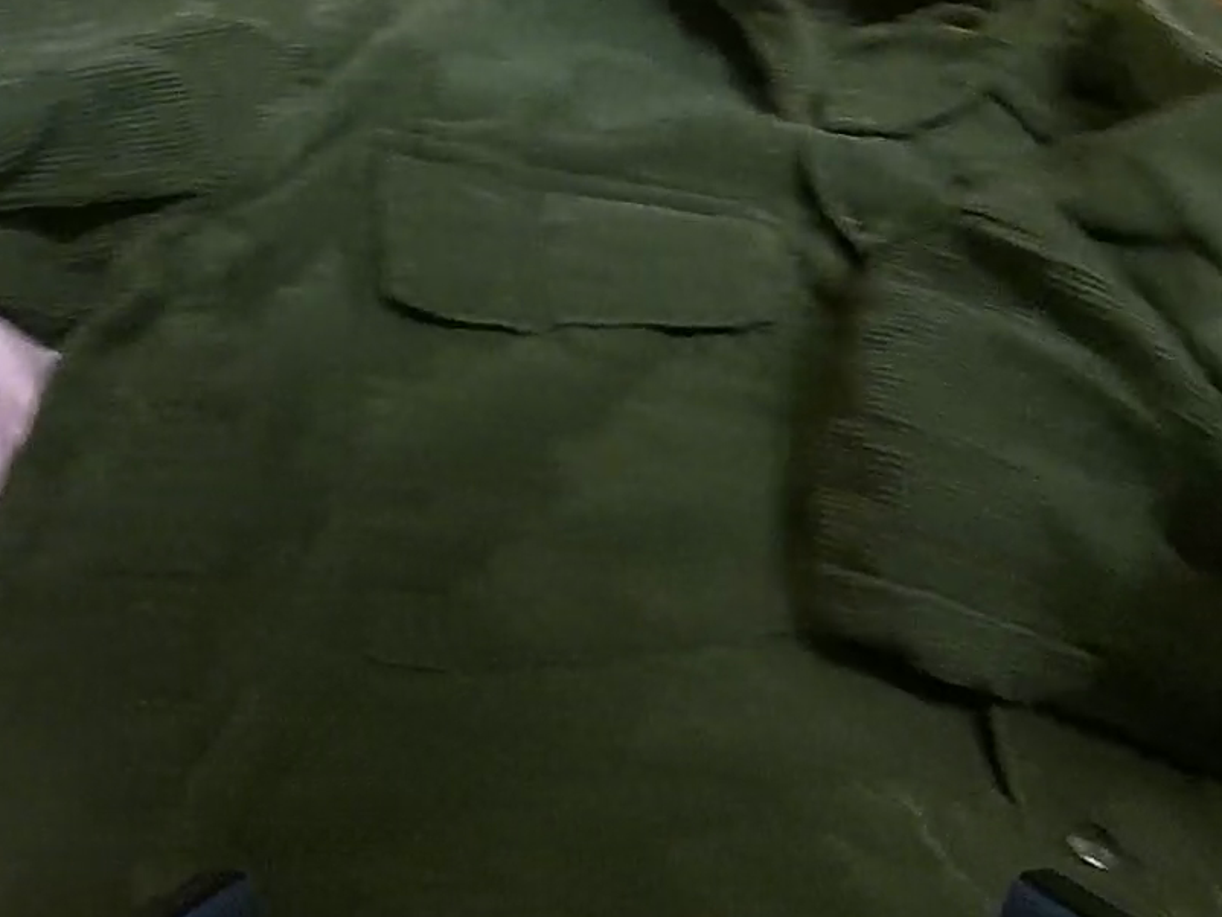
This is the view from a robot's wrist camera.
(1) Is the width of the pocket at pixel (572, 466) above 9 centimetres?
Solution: yes
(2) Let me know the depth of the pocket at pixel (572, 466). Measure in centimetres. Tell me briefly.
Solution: The distance between the lens and the pocket at pixel (572, 466) is 30.4 centimetres.
